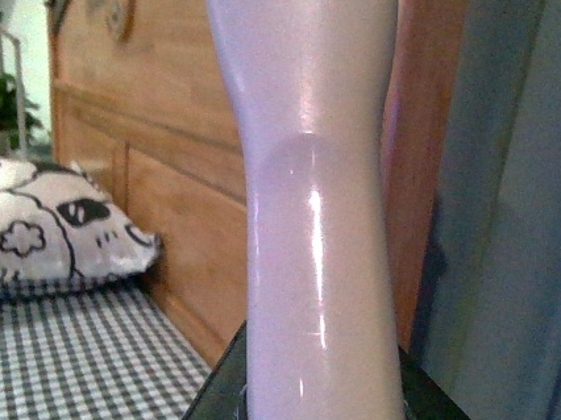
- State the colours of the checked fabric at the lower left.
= Black and white
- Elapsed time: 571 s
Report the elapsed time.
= 571 seconds
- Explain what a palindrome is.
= A palindrome is a word or phrase that reads the same forwards and backwards, such as "level".
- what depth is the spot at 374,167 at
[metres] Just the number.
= 0.091
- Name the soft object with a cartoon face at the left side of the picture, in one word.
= Pillow
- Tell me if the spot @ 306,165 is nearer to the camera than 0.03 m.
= no
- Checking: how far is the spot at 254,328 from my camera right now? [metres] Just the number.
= 0.080
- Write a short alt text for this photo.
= A glossy pale object stands up close in front of a wooden panel, with a cartoon-print cushion on checked fabric to the left.
